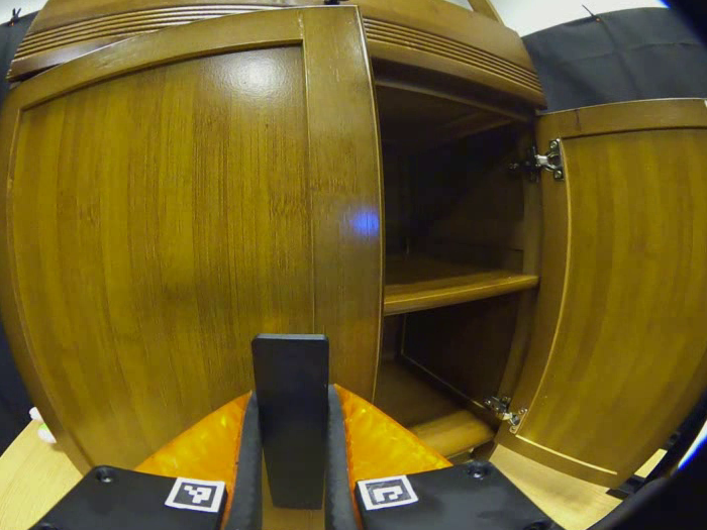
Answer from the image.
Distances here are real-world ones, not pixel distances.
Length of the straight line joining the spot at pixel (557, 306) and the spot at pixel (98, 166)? The 3D distance between the spot at pixel (557, 306) and the spot at pixel (98, 166) comes to 45.9 cm.
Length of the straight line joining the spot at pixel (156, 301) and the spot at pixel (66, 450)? The 3D distance between the spot at pixel (156, 301) and the spot at pixel (66, 450) comes to 23.9 cm.
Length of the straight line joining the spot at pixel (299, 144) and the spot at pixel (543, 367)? The 3D distance between the spot at pixel (299, 144) and the spot at pixel (543, 367) comes to 41.4 cm.
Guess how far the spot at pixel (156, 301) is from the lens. The distance from the camera to the spot at pixel (156, 301) is 14.5 cm.
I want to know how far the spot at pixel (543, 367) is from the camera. The scene depth at the spot at pixel (543, 367) is 35.3 cm.
